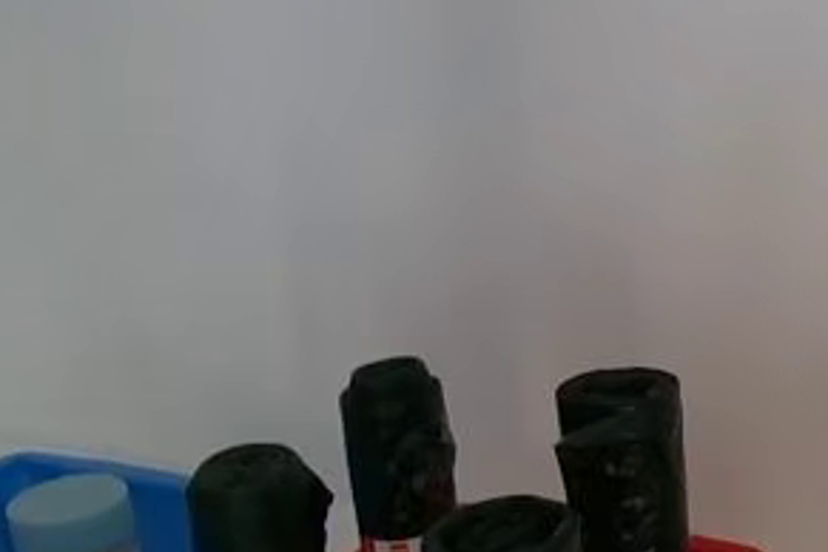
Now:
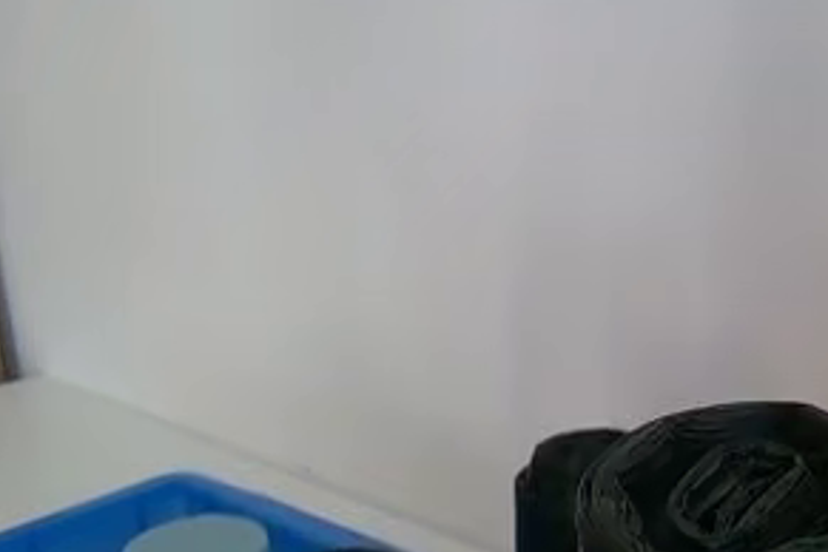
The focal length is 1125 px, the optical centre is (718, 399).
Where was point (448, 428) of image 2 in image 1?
[244, 392]
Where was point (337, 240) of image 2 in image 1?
[121, 243]
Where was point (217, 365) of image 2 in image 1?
[8, 366]
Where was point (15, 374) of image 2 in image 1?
out of view
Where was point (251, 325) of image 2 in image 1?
[41, 326]
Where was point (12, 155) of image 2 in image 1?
out of view
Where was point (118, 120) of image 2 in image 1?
out of view
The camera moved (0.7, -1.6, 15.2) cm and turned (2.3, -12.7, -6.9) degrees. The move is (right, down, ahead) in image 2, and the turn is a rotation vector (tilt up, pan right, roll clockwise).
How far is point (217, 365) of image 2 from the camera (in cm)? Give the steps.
Match in image 1: (8, 366)
Lens distortion: too large to triangulate
Depth ≈ 67.0 cm
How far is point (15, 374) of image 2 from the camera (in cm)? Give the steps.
Match in image 1: out of view, so can't triangulate
Depth ≈ 79.4 cm
